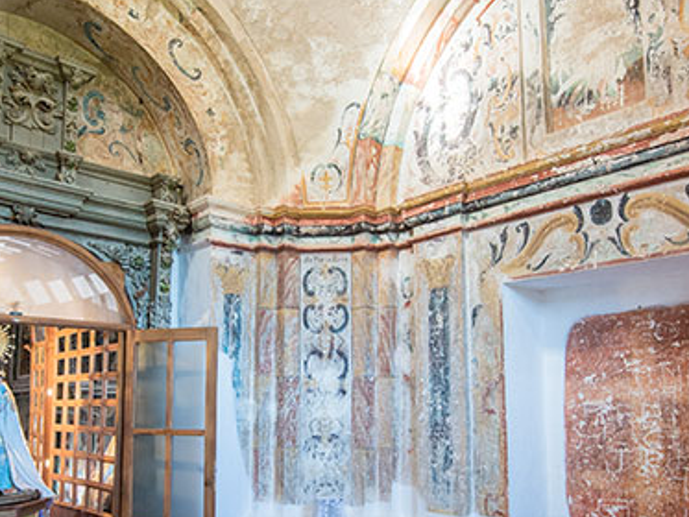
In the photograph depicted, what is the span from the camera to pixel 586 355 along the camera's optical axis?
4.65 m

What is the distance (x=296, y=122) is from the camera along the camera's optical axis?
229 inches

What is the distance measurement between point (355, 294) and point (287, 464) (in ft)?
5.38

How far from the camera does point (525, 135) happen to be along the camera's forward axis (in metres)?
4.90

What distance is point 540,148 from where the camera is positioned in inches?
189

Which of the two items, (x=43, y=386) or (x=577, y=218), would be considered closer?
(x=577, y=218)

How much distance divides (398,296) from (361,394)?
3.08ft

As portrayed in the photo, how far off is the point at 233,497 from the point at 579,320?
128 inches

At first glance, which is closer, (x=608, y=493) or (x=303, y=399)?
(x=608, y=493)

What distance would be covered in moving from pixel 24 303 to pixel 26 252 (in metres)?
0.68

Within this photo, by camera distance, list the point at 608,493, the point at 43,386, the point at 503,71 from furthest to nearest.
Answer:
the point at 43,386, the point at 503,71, the point at 608,493

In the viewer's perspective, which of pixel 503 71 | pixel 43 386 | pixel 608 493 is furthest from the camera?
pixel 43 386

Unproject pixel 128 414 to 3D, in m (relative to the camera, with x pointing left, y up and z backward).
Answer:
(1.93, -1.41, -5.15)

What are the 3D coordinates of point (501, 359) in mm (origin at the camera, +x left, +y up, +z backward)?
(-1210, -806, -4640)

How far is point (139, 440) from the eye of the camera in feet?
16.6

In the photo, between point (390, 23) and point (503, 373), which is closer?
point (503, 373)

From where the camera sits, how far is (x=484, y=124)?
5196 mm

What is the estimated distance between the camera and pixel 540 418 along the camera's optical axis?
15.5ft

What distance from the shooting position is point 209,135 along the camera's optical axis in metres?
5.56

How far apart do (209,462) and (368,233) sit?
245cm

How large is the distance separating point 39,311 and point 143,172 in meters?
1.79

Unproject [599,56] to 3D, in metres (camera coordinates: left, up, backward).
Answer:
(-1.81, 1.40, -4.59)

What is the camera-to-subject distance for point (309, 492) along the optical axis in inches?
199
